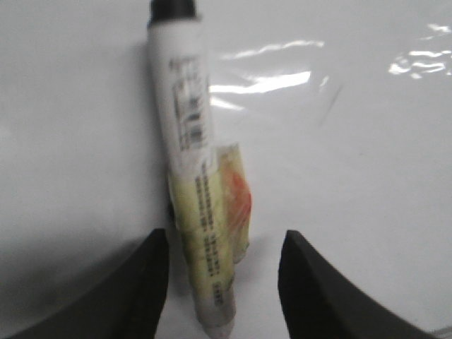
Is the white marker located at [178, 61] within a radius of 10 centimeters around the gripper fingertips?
Yes.
